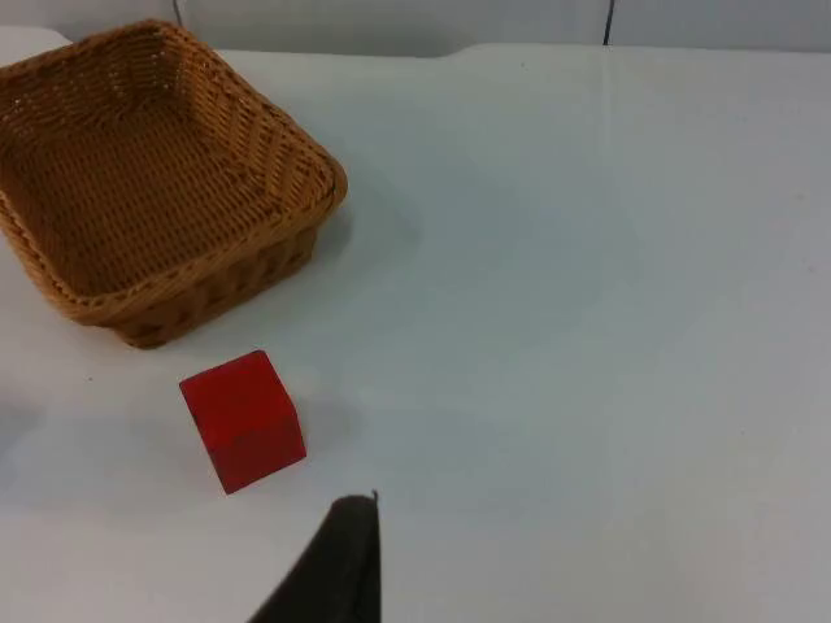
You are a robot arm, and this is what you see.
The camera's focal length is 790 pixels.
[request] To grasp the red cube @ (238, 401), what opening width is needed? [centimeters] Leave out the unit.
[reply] 4.7
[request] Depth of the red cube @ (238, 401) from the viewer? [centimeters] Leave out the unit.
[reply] 41.7
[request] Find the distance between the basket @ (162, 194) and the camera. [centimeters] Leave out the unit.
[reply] 58.8
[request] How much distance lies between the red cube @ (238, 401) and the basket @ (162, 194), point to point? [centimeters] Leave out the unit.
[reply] 24.0
